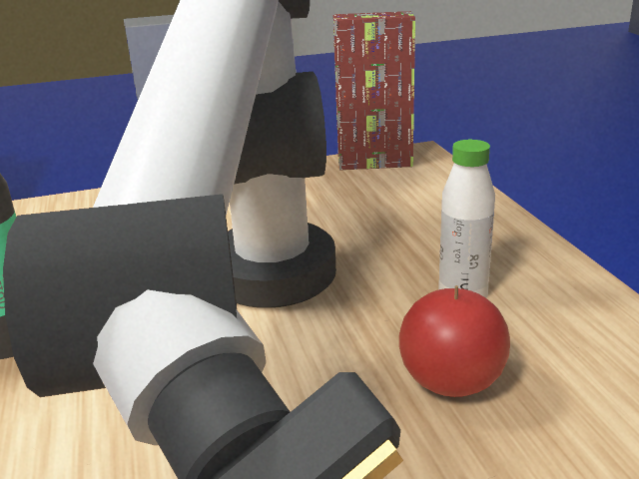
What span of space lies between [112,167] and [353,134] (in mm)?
536

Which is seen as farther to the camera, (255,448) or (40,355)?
(40,355)

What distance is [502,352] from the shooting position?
1.588 ft

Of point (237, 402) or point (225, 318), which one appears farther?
point (225, 318)

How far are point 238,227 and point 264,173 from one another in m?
0.065

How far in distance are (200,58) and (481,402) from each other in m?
0.308

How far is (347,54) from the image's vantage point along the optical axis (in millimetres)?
851

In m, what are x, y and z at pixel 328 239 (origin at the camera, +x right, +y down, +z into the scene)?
(0.009, 0.000, 0.671)

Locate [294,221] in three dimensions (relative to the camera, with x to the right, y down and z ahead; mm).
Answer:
(-23, -17, 627)

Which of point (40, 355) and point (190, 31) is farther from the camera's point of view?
point (190, 31)

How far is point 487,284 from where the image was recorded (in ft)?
2.044

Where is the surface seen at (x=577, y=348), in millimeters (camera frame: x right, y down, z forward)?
(207, 88, 557)

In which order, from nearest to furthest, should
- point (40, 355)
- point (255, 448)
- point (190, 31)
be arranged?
point (255, 448)
point (40, 355)
point (190, 31)

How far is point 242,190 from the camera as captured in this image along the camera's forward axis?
0.609 metres

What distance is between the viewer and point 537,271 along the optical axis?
2.185 ft

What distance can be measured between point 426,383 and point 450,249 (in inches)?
5.84

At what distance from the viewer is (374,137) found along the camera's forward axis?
899 millimetres

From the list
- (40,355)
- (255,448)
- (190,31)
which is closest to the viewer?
(255,448)

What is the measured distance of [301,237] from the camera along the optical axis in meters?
0.641

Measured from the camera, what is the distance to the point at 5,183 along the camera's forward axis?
552mm

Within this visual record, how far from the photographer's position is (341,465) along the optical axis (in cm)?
27.8

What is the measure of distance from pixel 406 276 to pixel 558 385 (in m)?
0.193

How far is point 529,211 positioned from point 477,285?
6.646 ft
